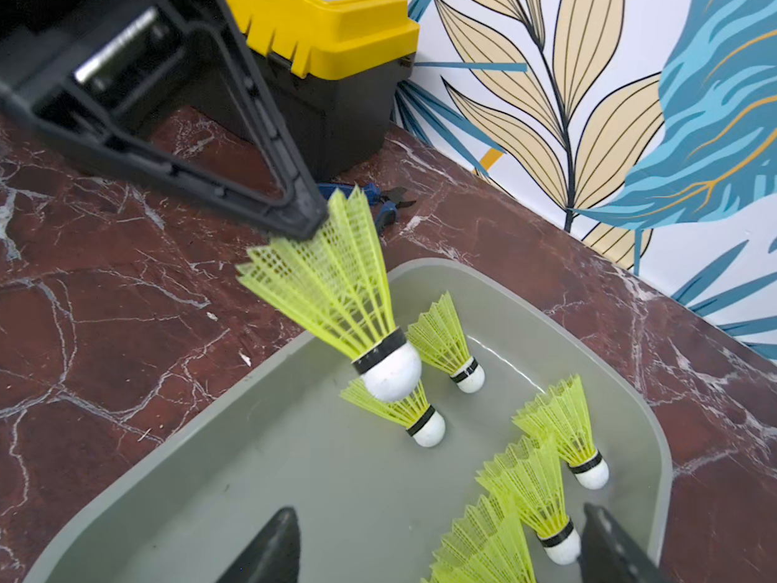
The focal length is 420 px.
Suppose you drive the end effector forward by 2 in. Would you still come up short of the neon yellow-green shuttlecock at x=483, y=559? Yes
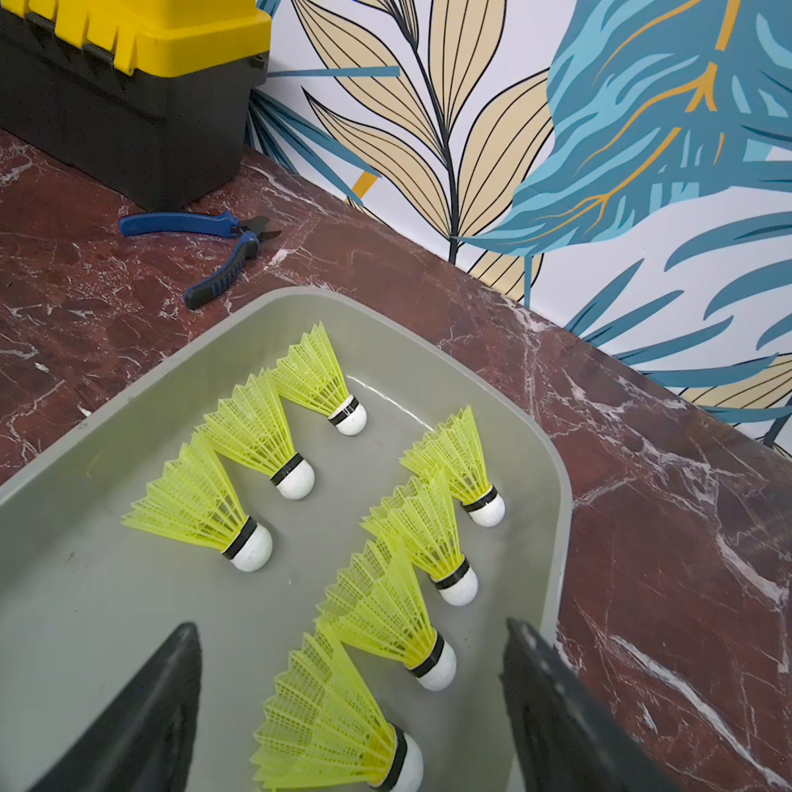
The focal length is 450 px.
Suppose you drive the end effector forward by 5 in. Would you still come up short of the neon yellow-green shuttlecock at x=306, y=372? Yes
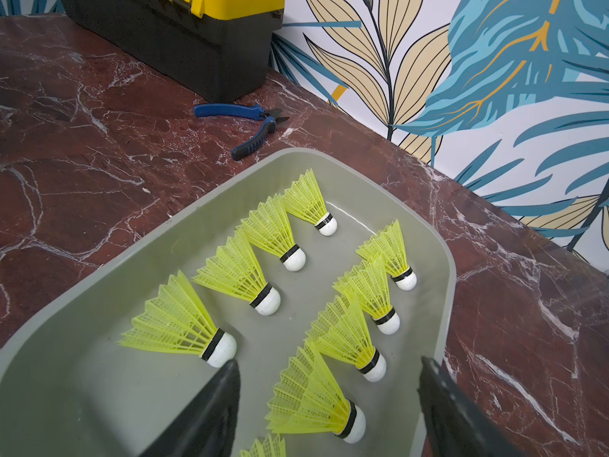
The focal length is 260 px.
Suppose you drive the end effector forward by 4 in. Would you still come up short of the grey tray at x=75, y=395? No
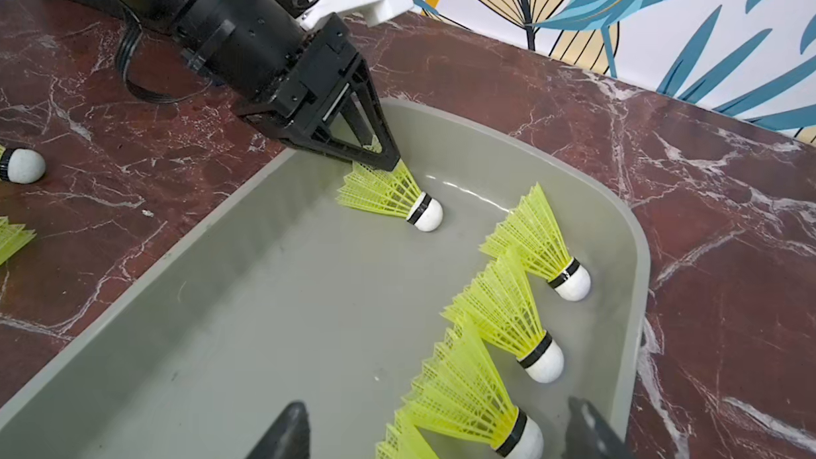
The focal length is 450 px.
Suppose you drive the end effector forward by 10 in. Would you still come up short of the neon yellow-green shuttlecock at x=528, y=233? No
